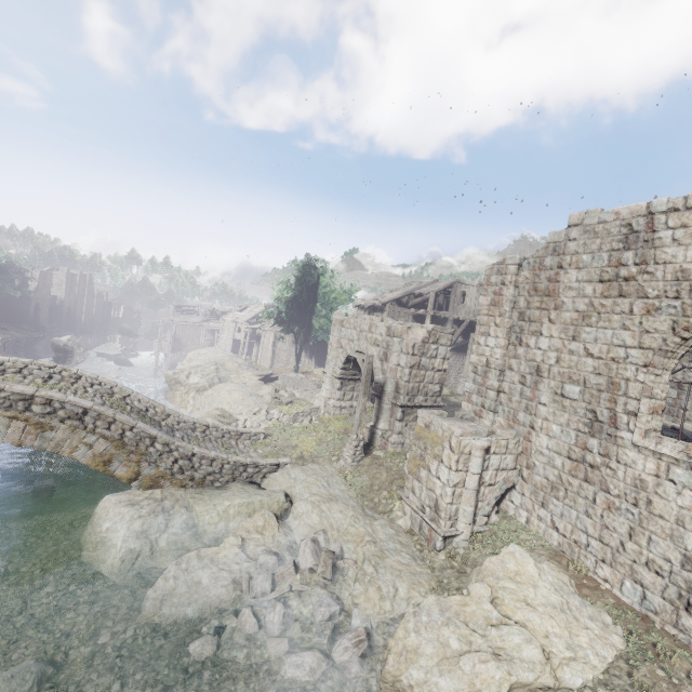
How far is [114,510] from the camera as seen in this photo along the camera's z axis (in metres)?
11.1

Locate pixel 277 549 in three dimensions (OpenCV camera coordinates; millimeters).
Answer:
(-2085, 6190, 10508)

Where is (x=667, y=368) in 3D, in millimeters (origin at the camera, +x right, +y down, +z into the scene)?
(7677, 529, 8258)

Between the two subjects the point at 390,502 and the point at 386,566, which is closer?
the point at 386,566

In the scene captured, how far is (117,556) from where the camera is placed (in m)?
9.98

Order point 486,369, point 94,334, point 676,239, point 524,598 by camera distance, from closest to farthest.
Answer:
point 524,598 < point 676,239 < point 486,369 < point 94,334

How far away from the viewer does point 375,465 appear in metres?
14.6

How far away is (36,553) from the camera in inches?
408

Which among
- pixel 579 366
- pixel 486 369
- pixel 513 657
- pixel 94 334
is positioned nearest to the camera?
pixel 513 657

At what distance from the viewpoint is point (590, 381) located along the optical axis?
31.1 ft

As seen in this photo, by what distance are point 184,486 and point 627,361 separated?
14625 millimetres

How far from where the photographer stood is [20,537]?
430 inches

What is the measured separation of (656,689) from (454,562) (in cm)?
427

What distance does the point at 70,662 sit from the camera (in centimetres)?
739

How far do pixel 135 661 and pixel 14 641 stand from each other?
2.88 metres

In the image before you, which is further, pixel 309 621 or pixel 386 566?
pixel 386 566

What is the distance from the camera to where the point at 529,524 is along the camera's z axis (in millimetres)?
10531

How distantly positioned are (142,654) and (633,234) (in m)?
15.4

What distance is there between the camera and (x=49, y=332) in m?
63.8

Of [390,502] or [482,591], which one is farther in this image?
[390,502]

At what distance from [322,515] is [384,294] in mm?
24426

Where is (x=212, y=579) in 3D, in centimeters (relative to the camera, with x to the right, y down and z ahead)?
(-356, 622, 923)

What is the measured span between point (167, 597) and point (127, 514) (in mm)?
3251
